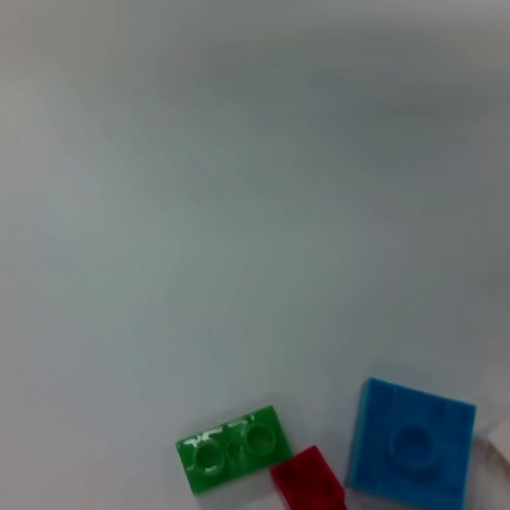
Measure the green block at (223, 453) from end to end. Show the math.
Physical size: about 3.1 cm
Endpoints: (184, 469), (283, 430)
Size in the image = sqrt((283 - 184)^2 + (469 - 430)^2) = 106 px
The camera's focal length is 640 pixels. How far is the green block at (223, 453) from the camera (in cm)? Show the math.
Distance from the camera = focal length * physical size / size in the image = 640 * 3.1 / 106 = 18.7 cm
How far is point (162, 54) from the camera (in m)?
0.242
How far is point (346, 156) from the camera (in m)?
0.228
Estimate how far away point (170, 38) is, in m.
0.244
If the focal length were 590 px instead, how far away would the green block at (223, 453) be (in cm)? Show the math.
Distance from the camera = focal length * physical size / size in the image = 590 * 3.1 / 106 = 17.3 cm
